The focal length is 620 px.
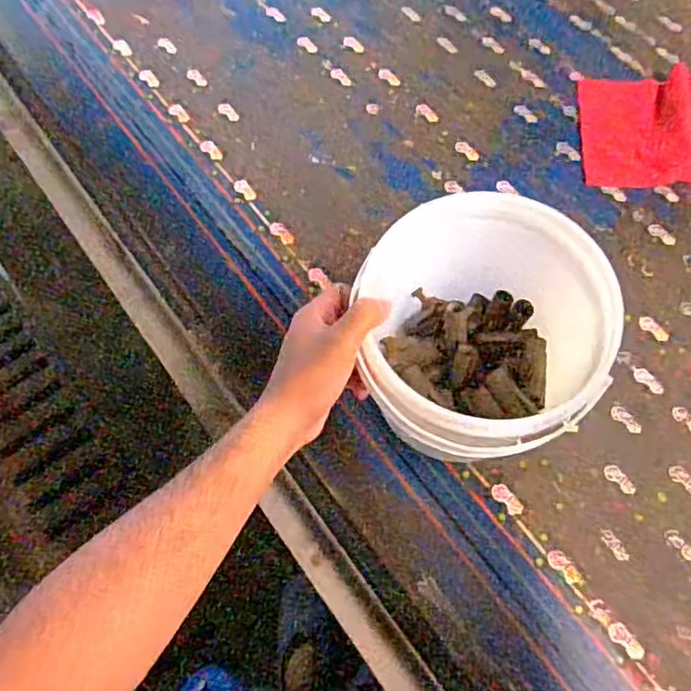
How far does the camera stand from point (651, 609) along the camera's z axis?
0.562 m

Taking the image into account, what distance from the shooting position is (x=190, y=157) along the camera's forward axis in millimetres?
775

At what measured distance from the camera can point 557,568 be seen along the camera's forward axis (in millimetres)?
574

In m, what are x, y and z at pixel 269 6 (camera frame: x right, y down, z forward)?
(-0.110, -0.490, 0.895)

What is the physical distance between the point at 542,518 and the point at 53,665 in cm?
43.0

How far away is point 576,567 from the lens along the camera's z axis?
22.68 inches

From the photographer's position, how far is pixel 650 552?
0.581 metres

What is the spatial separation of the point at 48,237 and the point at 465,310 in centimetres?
57.1

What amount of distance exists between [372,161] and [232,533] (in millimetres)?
494

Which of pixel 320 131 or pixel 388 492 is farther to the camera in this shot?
pixel 320 131

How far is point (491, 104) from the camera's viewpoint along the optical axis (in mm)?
809

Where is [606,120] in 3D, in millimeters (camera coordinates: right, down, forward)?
(336, -289, 798)

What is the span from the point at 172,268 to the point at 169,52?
350mm

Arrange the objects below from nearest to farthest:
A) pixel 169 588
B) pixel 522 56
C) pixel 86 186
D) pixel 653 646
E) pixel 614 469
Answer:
pixel 169 588
pixel 653 646
pixel 614 469
pixel 86 186
pixel 522 56

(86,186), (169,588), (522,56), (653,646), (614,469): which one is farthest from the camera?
(522,56)

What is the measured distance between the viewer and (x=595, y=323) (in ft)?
1.676

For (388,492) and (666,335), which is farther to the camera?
(666,335)

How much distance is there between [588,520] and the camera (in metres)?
0.595

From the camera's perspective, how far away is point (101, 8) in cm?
89.7

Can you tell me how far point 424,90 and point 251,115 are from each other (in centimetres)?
22.9

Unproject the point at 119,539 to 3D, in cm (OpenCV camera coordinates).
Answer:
(-14.3, 12.2, 39.1)

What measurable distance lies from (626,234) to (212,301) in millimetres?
487

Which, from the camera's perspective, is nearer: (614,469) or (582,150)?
(614,469)
